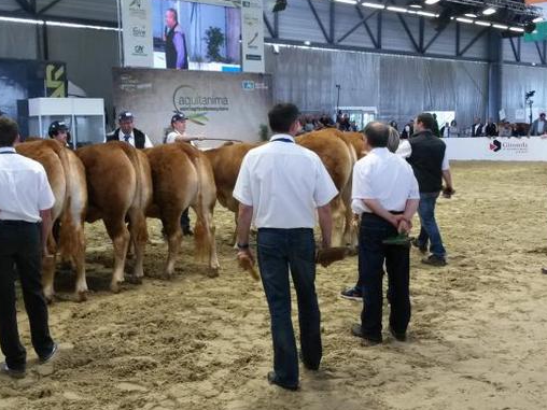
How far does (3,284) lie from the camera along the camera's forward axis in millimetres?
3999

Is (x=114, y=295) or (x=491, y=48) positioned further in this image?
(x=491, y=48)

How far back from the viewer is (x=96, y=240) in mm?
9233

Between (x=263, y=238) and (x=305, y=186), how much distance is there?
1.37 ft

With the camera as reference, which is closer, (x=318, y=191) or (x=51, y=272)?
(x=318, y=191)

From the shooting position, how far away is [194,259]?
7.69 m

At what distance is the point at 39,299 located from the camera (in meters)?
4.23

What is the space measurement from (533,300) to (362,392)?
2665 millimetres

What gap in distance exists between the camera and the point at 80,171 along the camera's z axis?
19.6ft

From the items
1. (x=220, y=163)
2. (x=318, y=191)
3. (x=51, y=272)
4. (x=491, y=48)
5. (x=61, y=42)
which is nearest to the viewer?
(x=318, y=191)

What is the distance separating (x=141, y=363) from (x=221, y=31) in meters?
17.4

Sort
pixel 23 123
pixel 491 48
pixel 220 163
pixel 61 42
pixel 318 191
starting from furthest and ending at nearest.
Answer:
pixel 491 48, pixel 61 42, pixel 23 123, pixel 220 163, pixel 318 191

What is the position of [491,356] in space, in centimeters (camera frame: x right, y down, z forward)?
(153, 106, 439)

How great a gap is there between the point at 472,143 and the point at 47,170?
21883 mm

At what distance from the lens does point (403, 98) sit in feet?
109

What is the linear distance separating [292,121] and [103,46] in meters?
20.5

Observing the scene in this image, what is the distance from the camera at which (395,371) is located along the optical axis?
414 centimetres

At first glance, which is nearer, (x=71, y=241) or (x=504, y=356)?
(x=504, y=356)

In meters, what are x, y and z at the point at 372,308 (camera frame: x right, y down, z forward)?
(0.73, 0.77, 4.62)

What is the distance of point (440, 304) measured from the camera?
5.70m

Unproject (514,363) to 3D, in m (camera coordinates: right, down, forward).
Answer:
(1.63, 1.07, 4.26)

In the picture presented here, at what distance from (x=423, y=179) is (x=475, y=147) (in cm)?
1898

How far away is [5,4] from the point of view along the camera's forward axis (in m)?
20.0
